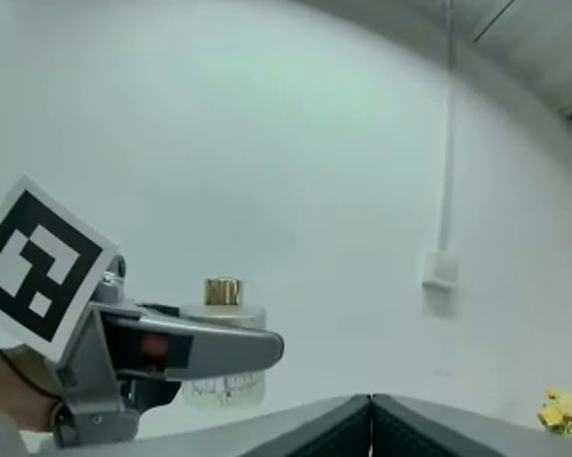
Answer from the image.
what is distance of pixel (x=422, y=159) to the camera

0.712 m

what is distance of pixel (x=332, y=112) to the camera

0.720 m

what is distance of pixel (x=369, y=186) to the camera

0.665 m

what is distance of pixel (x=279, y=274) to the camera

0.581 m

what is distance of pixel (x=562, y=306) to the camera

0.623 m

